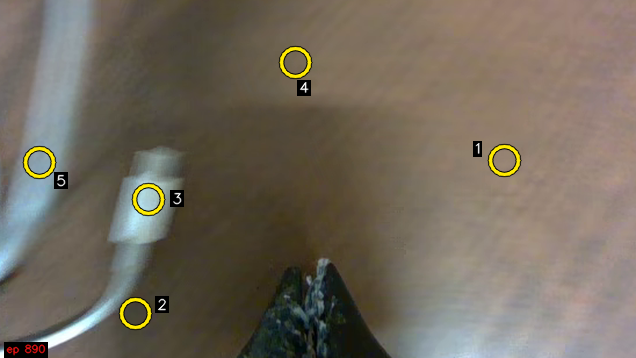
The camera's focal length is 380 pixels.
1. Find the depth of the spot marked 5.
Its depth is about 0.101 m.
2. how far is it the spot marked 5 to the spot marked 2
Somewhere around 0.050 m.
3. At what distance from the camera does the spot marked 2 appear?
It's 0.098 m away.
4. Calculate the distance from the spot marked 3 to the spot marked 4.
Straight line: 0.056 m.
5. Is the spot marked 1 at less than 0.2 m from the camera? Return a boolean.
true
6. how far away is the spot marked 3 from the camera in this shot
Somewhere near 0.101 m.
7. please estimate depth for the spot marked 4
Roughly 0.106 m.
